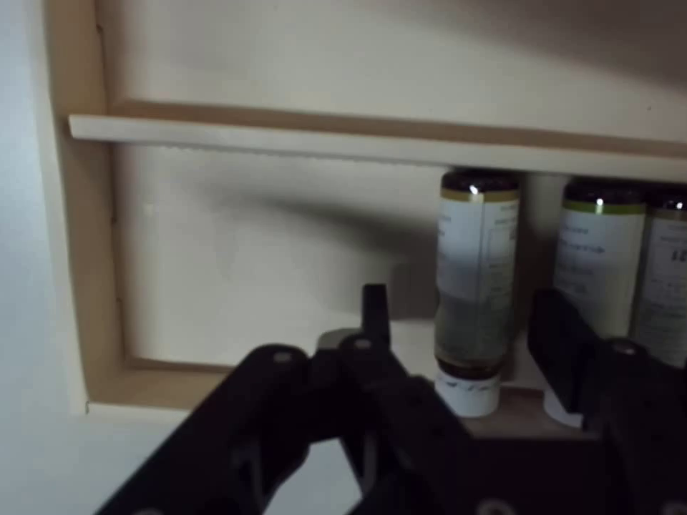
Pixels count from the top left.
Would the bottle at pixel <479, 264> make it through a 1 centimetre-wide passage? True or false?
false

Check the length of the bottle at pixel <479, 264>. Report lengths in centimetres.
about 8.2 centimetres

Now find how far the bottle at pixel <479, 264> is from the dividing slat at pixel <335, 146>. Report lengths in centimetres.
about 5.7 centimetres

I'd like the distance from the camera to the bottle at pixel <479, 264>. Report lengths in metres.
about 0.162 metres

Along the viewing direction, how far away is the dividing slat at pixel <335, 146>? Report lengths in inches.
about 6.4 inches

